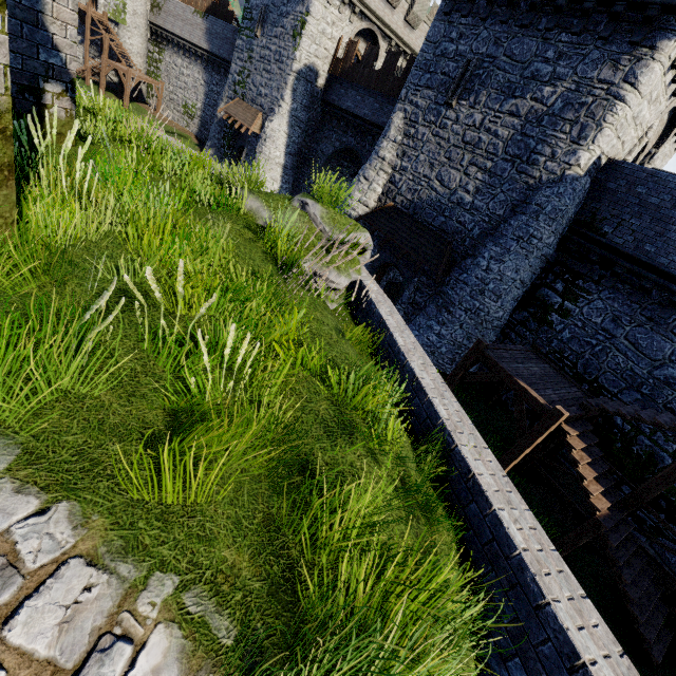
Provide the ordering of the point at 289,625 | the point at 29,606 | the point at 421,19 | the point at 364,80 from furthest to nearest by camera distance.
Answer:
the point at 421,19 → the point at 364,80 → the point at 289,625 → the point at 29,606

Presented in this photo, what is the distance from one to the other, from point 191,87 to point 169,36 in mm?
5311

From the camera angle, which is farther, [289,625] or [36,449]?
[36,449]

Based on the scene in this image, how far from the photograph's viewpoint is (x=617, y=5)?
10.8 meters

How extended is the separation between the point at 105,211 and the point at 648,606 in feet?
45.8

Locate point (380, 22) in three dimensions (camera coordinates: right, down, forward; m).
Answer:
(2.99, -22.07, 23.66)

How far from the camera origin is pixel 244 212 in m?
6.78

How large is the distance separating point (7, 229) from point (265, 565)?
342 cm

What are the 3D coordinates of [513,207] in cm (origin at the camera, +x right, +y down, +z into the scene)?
(706, -524, 1357)

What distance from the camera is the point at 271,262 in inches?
223

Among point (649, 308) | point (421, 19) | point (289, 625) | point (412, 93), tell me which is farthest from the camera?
point (421, 19)

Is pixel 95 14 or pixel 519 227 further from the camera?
pixel 95 14

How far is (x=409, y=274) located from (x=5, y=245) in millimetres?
16003

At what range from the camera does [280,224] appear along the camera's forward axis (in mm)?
6082

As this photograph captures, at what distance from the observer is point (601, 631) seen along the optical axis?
105 inches

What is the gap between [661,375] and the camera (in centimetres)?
1150

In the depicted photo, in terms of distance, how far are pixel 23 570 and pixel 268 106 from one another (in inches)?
1177

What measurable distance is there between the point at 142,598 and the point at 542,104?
1722cm

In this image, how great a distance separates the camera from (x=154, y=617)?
5.32 feet

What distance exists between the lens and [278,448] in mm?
2545

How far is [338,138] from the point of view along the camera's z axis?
24.6 metres

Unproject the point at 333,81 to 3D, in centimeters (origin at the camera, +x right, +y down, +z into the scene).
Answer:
(-34, -1821, 2403)

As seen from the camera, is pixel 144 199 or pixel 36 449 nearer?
pixel 36 449
